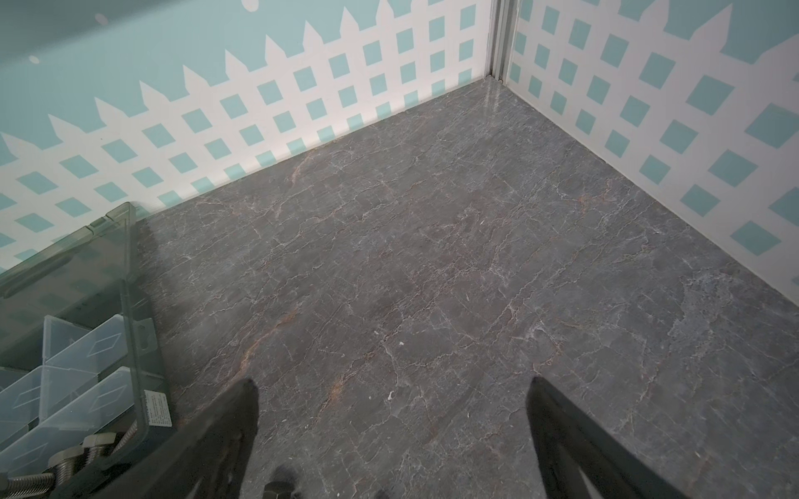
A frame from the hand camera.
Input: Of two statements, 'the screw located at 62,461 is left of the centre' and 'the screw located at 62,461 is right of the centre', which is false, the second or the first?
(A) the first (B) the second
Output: B
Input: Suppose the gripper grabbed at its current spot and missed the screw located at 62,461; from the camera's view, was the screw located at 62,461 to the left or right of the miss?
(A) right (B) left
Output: B
